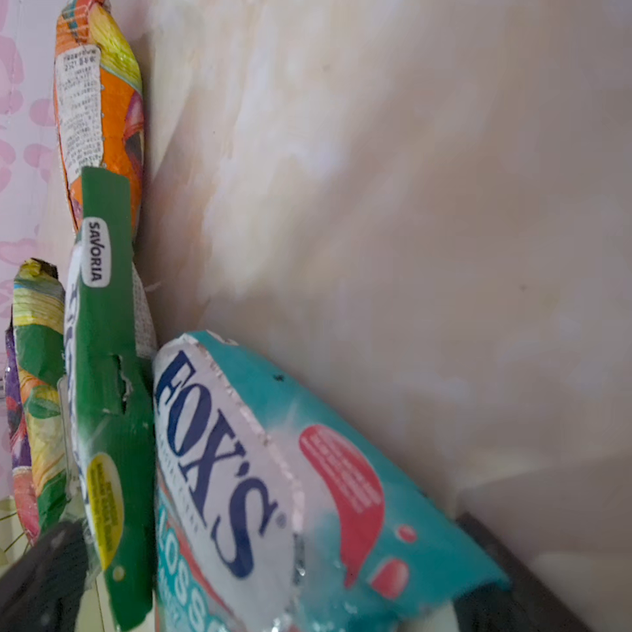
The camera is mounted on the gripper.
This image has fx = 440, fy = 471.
Question: In this image, how far are the gripper's fingertips from the green packet near <108, 332>?
Answer: From the fingertips, the distance to the green packet near <108, 332> comes to 8.2 cm.

